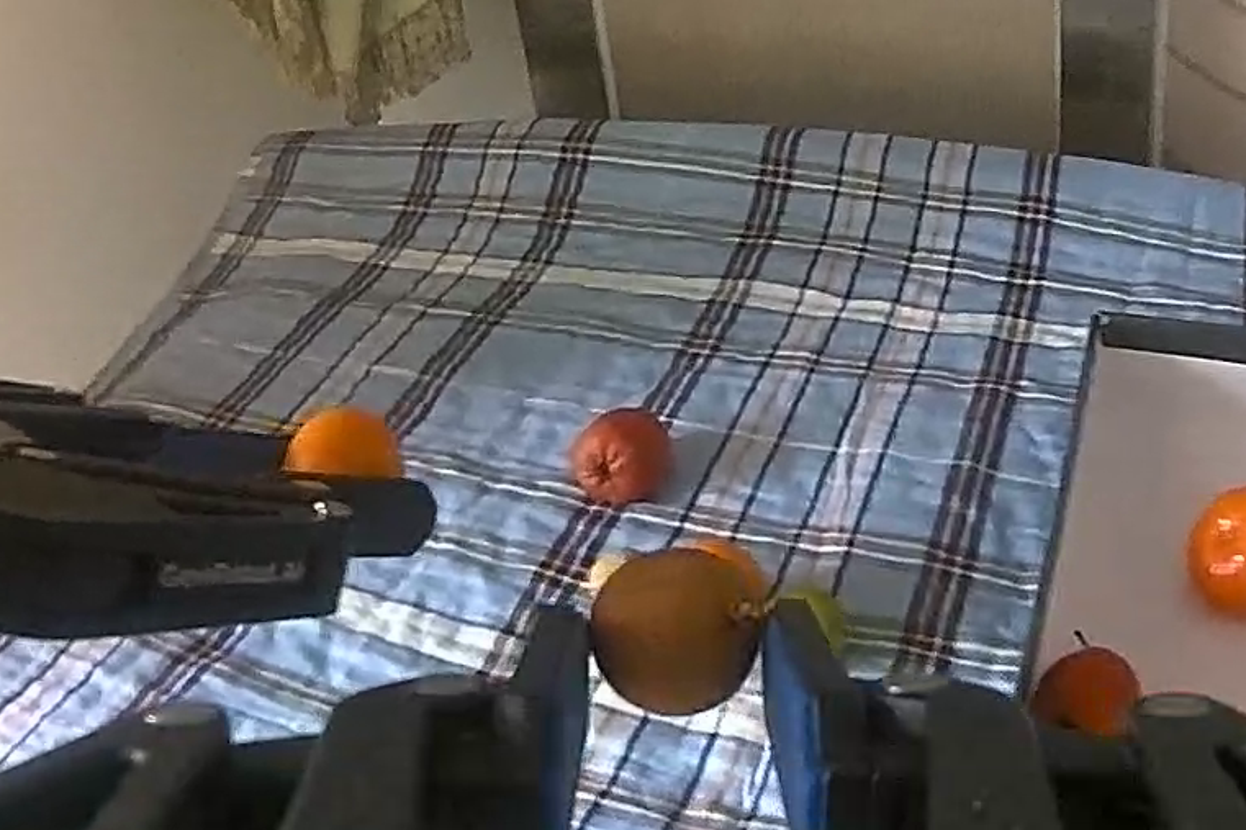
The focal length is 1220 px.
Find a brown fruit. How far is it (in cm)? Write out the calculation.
Position in the image: (673, 632)
Edge pixels: (669, 547), (702, 712)
Size in the image = √((702 − 669)² + (712 − 547)²) = 168 px
True size ≈ 1.9 cm
Distance = focal length × true size / size in the image = 1220 × 1.9 / 168 = 13.8 cm
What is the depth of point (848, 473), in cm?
43.0
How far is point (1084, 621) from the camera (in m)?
0.35
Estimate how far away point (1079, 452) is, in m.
0.40
